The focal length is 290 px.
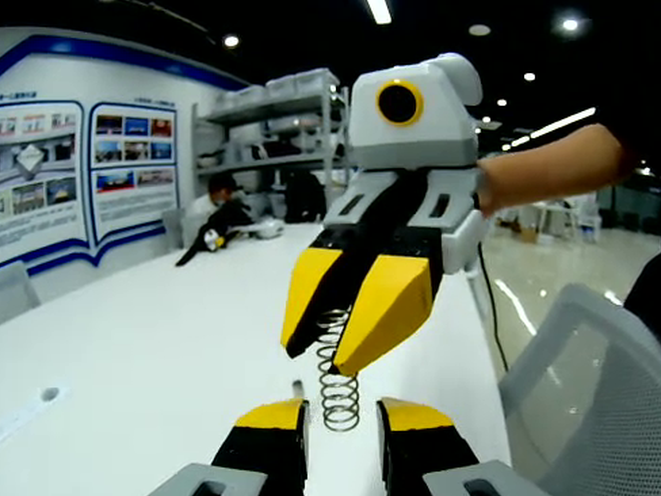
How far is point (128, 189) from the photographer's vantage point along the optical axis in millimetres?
1918

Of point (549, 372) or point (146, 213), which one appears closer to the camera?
point (549, 372)

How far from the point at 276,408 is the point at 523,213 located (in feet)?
19.417

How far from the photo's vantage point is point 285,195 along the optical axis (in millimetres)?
2344

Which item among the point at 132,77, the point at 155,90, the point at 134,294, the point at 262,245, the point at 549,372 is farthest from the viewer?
the point at 155,90

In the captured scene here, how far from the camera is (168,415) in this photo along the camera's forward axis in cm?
26.7

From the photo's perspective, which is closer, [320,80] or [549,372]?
[549,372]

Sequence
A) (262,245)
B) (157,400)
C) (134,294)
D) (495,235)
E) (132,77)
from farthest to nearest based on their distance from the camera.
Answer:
1. (495,235)
2. (132,77)
3. (262,245)
4. (134,294)
5. (157,400)

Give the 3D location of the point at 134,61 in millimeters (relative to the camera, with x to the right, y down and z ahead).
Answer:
(-1718, -1663, 1679)

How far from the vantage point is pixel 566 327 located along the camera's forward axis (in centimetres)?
23.8

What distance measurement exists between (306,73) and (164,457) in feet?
8.854

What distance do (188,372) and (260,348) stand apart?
123 millimetres

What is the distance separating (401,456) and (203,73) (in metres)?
3.489

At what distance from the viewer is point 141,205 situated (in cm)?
207.2

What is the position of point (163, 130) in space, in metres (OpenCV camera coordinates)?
(-1.553, -1.108, 2.189)

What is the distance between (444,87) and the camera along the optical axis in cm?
13.3

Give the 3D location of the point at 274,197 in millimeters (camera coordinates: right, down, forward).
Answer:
(-519, -472, 2601)

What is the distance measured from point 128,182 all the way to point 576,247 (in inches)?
255.40

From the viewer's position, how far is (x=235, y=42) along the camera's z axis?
7.478 feet

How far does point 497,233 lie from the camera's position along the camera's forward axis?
5.059 meters

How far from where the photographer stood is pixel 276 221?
141.0cm

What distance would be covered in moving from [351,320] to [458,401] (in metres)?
0.290
